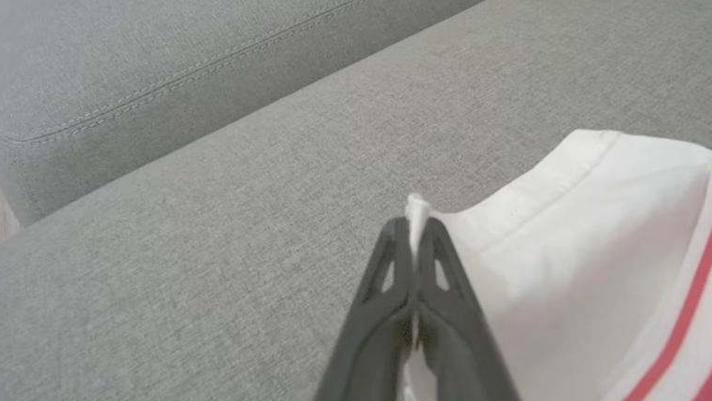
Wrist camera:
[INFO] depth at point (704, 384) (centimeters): 10.8
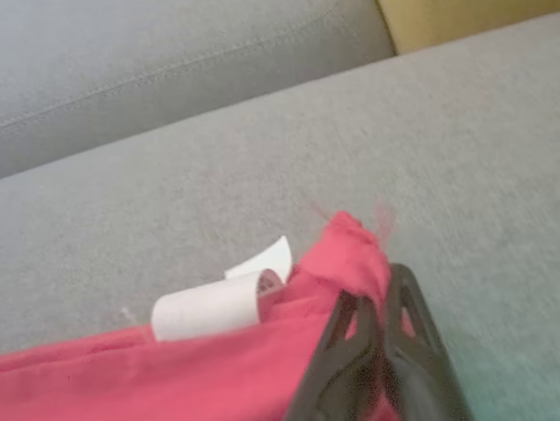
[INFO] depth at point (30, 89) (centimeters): 49.5
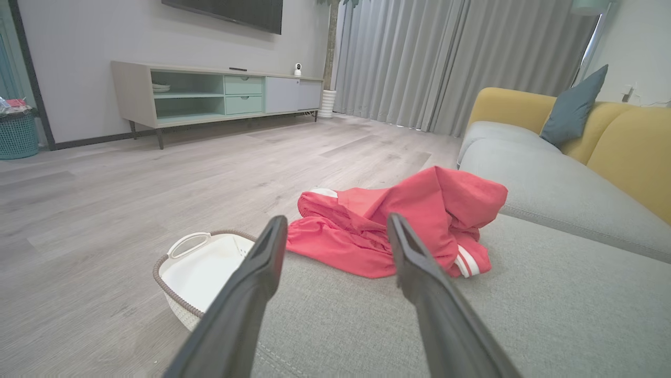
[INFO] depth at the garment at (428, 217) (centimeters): 29.8
